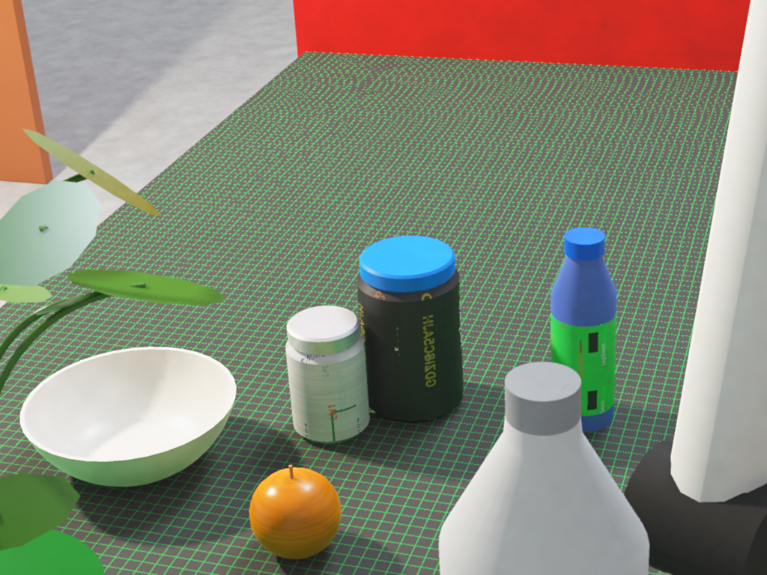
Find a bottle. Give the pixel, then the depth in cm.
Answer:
(586, 324), 101.8 cm

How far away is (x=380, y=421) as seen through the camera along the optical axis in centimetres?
109.2

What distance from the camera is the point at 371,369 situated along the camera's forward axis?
1.077m

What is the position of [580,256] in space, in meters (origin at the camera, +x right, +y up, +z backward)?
(0.145, 0.023, -1.004)

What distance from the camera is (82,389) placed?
109.6 centimetres

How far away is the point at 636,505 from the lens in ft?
2.508

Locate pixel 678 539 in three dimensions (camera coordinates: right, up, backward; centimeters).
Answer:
(16.2, -13.9, -74.8)

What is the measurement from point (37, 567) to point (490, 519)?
12.68 inches

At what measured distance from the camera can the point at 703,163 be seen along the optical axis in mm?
1530

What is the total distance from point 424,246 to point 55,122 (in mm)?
2762

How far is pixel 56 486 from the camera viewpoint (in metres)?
0.620

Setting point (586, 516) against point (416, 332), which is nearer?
point (586, 516)

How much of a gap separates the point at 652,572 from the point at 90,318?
0.609 m

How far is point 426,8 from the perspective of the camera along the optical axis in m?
1.901

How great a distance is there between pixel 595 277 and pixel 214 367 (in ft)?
1.018

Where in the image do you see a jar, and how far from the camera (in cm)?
[411,328], 104.1 cm

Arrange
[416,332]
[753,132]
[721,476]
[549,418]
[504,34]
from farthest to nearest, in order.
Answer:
[504,34] > [416,332] > [721,476] > [753,132] > [549,418]

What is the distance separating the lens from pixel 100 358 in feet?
3.625

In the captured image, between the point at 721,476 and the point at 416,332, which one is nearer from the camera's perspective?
the point at 721,476
